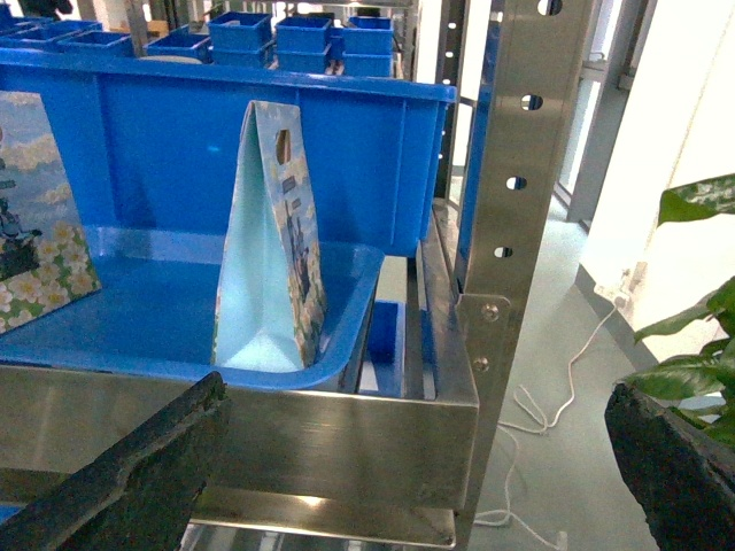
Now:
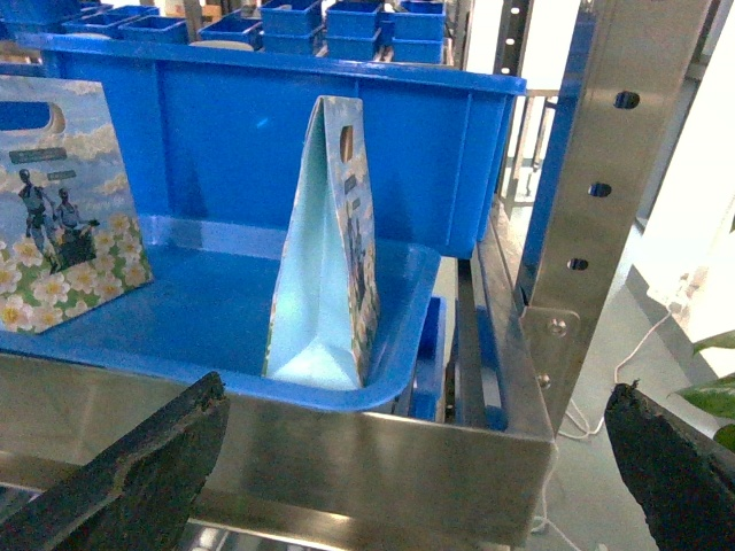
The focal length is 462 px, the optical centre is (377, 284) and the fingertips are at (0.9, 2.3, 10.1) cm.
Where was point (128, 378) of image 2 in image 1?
[80, 376]
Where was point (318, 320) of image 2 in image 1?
[263, 313]
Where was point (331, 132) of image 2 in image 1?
[264, 134]
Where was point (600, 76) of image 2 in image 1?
[507, 82]
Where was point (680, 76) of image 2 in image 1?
[575, 80]
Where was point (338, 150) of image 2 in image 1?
[273, 152]
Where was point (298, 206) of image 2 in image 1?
[236, 203]
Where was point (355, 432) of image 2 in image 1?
[299, 410]
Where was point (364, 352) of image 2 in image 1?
[309, 342]
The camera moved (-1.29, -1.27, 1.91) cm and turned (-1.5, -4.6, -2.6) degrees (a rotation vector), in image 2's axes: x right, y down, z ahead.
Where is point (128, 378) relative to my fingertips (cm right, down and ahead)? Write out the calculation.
Same point in image 1: (80, 376)
Lens distortion: small
Without the rotation = (80, 376) rotated by (1.5, 4.6, 2.6) degrees = (128, 347)
Shift in y = 347 − 378 = -31 px
Pixels from centre = 347 − 284 = 63 px
Depth = (focal length × move down − pixels from centre × move ahead) ÷ shift = (462 × (-1.27) − 63 × 1.91) ÷ (-31) = (-586.74 − 120.33) ÷ (-31) = -707.07 ÷ (-31) = 22.8 cm
Right of the camera ≈ -12.5 cm
Down from the camera ≈ 4.7 cm
From the fingertips = (right, down, depth) − fingertips = (-12.5, 4.7, 22.8) − (0.9, 2.3, 10.1) = (-13.4, 2.4, 12.7) cm
Is that point where the fingertips would close? no
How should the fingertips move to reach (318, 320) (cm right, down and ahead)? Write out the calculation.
Same point in image 1: (263, 313)
Lens distortion: small
Without the rotation = (263, 313) rotated by (1.5, 4.6, 2.6) degrees = (301, 296)
Shift in y = 296 − 320 = -24 px
Pixels from centre = 296 − 284 = 12 px
Depth = (focal length × move down − pixels from centre × move ahead) ÷ shift = (462 × (-1.27) − 12 × 1.91) ÷ (-24) = (-586.74 − 22.92) ÷ (-24) = -609.66 ÷ (-24) = 25.4 cm
Right of the camera = (x − centre x) × depth ÷ focal length = (318 − 377) × 25.4 ÷ 462 = -3.2 cm
Down from the camera = (y − centre y) × depth ÷ focal length = (320 − 284) × 25.4 ÷ 462 = 2.0 cm
From the fingertips = (right, down, depth) − fingertips = (-3.2, 2.0, 25.4) − (0.9, 2.3, 10.1) = (-4.1, -0.3, 15.3) cm
Is that point where the fingertips would close? no
